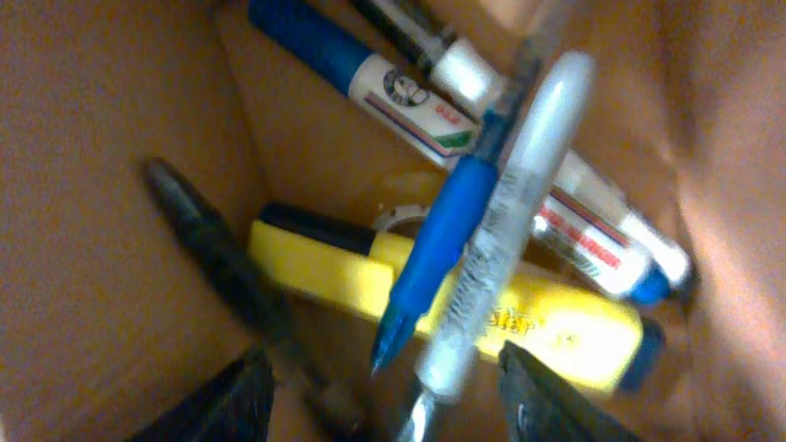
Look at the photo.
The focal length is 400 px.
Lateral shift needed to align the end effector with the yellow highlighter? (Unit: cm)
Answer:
Left 1.5 centimetres.
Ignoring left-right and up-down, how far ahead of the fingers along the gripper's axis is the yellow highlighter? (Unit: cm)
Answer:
2.3 centimetres.
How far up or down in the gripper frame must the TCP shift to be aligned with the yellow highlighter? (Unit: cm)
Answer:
Up 1.5 centimetres.
